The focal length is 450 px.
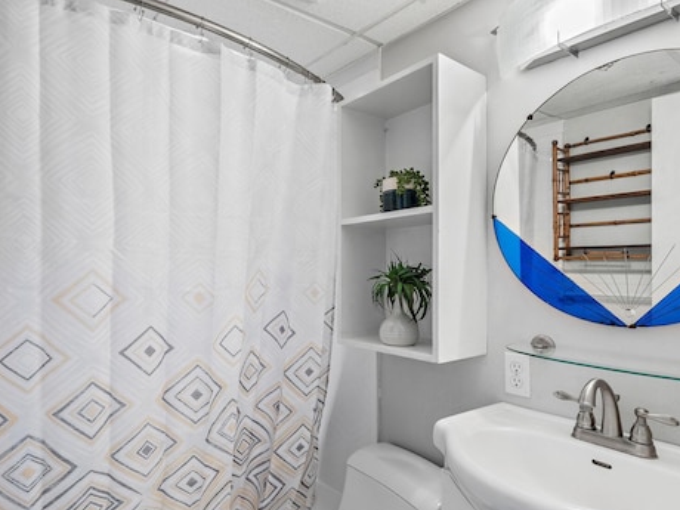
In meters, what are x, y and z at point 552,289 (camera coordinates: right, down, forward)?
(0.57, 0.09, 1.26)

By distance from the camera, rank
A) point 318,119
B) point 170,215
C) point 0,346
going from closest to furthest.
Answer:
1. point 0,346
2. point 170,215
3. point 318,119

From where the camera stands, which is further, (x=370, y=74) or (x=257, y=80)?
(x=370, y=74)

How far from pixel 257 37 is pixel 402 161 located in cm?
71

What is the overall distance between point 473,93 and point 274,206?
0.75 meters

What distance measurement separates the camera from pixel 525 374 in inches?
51.5

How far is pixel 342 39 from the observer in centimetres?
173

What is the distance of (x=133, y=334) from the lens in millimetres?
1288

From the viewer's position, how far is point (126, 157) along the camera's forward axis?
1280 mm

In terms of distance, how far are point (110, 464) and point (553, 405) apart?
125 cm

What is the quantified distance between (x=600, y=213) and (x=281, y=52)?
4.24 ft

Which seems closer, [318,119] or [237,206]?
[237,206]

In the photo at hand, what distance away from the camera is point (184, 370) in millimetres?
1397

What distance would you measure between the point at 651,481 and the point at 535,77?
1034mm

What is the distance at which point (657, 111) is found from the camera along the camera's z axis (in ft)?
3.66

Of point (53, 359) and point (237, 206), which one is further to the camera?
point (237, 206)

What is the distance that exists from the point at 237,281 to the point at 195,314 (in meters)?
0.17

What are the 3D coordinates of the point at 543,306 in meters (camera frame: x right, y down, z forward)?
(0.56, 0.15, 1.29)

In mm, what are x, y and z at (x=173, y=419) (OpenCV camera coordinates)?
(-526, 517, 1373)

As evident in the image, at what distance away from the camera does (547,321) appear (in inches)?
50.5

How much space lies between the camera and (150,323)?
1.32m

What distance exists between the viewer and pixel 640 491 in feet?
3.09

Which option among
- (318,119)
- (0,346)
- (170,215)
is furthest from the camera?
(318,119)
